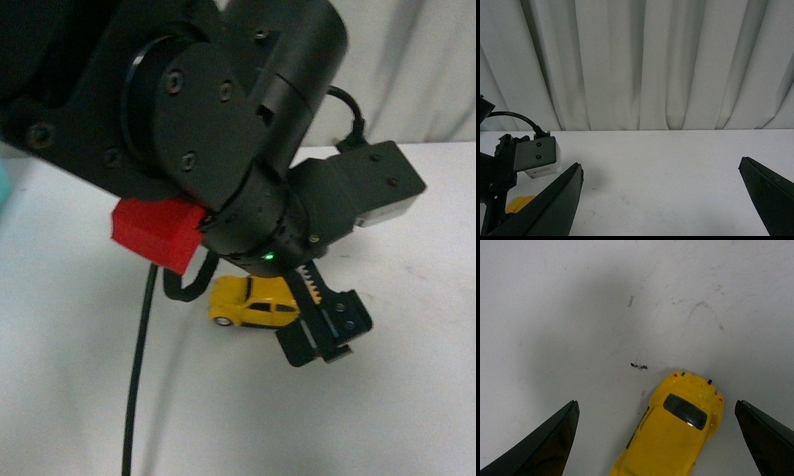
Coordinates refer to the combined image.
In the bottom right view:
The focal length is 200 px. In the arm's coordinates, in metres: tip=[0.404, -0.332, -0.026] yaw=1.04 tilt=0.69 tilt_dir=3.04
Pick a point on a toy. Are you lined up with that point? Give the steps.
Toy: pixel (673, 432)
Going straight down, the gripper lands at: (661, 398)
Gap right in the image ≈ 0.008 m
Gap up in the image ≈ -0.018 m
Image right, in the arm's axes = (cos(yaw), sin(yaw)) = (cos(1.04), sin(1.04)) = (0.506, 0.862)
Image up, in the arm's axes = (-sin(yaw), cos(yaw)) = (-0.862, 0.506)
Move = gap right × image right + gap up × image up = 0.008 × (0.506, 0.862) + (-0.018) × (-0.862, 0.506) = (0.020, -0.002) m
Goal = tip + move = (0.404, -0.332) + (0.020, -0.002) = (0.424, -0.334) m
Distance to move = √(0.020² + (-0.002)²) = 0.02010 m
Lined up (within 0.02 m)? 0.02010 ≥ 0.02, so no
